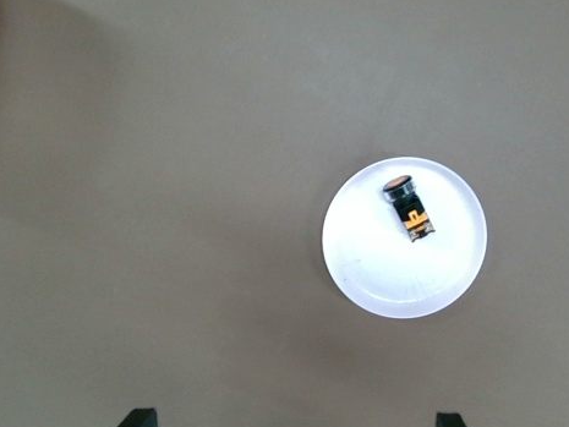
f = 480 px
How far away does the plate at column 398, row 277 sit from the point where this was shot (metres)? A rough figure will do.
0.56
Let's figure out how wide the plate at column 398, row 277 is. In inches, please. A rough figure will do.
7
